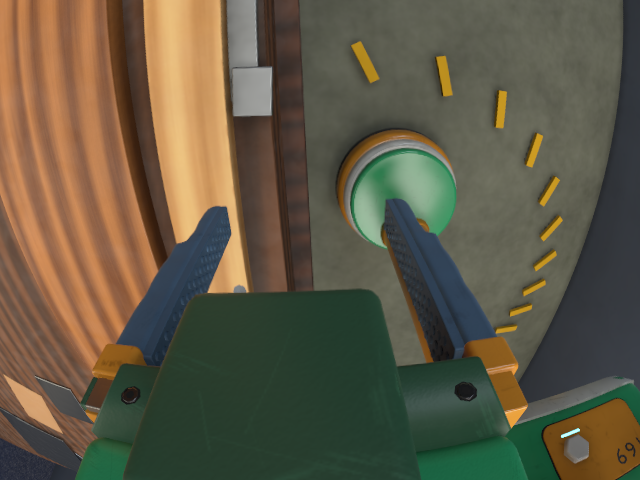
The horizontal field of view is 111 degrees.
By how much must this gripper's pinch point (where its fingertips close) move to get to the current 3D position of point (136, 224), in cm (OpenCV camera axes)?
(-20.4, -0.6, 17.0)

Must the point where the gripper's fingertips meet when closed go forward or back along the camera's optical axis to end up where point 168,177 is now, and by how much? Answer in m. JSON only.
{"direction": "forward", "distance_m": 0.152}

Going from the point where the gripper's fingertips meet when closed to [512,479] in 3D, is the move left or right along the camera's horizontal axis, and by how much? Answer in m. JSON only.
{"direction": "right", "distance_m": 0.038}

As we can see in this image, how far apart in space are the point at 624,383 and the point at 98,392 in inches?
18.85

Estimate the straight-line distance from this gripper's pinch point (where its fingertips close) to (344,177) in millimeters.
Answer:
910

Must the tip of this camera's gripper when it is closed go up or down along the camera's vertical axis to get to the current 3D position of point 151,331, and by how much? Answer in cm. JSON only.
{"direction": "down", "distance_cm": 3.9}

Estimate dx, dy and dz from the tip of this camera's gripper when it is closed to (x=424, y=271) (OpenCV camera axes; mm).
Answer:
(43, 23, -60)

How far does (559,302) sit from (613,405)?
5.544 feet

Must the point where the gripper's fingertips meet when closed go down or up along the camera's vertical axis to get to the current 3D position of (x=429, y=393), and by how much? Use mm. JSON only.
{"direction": "down", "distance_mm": 41}

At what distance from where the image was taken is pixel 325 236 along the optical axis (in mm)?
1286

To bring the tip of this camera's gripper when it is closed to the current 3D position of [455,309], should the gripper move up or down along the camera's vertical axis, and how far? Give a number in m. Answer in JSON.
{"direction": "down", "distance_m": 0.032}

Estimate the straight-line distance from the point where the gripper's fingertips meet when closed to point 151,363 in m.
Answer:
0.108

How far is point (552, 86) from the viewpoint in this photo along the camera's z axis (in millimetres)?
968

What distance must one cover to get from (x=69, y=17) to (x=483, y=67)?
3.876 ft

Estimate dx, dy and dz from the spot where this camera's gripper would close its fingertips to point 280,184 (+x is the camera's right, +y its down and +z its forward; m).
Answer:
(-0.041, -0.055, 0.226)

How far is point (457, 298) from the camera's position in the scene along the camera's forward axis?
9.4 cm

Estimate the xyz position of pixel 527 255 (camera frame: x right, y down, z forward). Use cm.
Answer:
(99.1, 7.4, 135.8)

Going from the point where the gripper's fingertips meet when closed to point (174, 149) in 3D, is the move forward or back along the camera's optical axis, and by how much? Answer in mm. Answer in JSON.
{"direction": "forward", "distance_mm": 137}

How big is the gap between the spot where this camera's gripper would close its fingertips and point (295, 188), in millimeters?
305

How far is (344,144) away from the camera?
1.105 m
